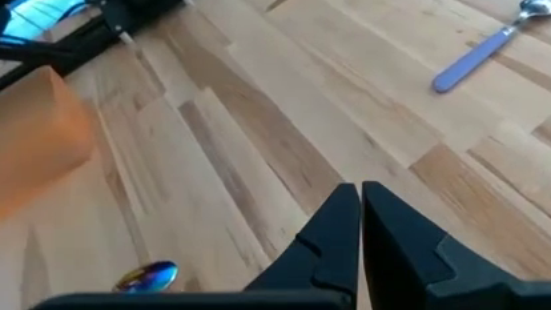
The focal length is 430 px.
the spot at <434, 266> range from camera:
6.3 cm
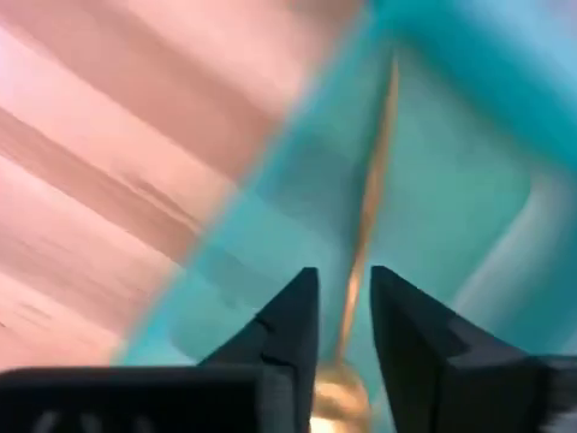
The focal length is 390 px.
the spot at <470, 350> range from camera:
6.0 cm
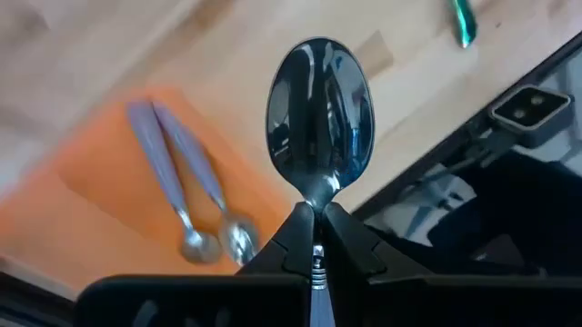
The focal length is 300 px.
the spot at <553, 74> range from camera:
28.5 cm
